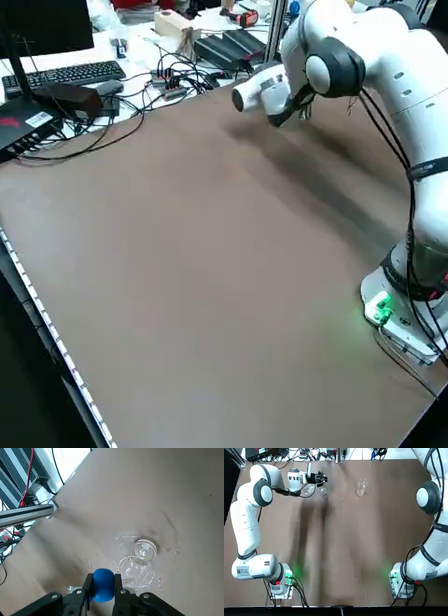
1. I'd like to know the distance between the pipette located at [104, 585] and the point at [61, 515]. Reply in plain English.
From the pipette located at [104, 585] to the point at [61, 515] it is 18.4 in.
2. farther from camera: the point at [163, 529] than the pipette located at [104, 585]?
Yes.
3. whats closer to the camera the point at [27, 596] or the point at [61, 515]
Reply in plain English.
Comparing the point at [27, 596] with the point at [61, 515], the nearer to the camera is the point at [61, 515].
